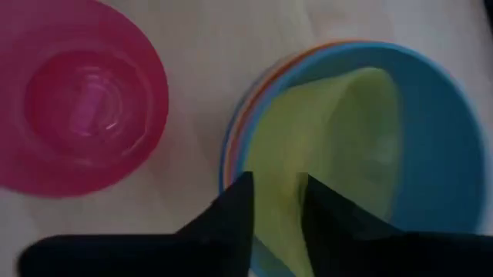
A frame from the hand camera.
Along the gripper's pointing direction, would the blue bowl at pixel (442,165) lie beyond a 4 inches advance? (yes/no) no
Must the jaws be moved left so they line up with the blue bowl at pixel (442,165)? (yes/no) no
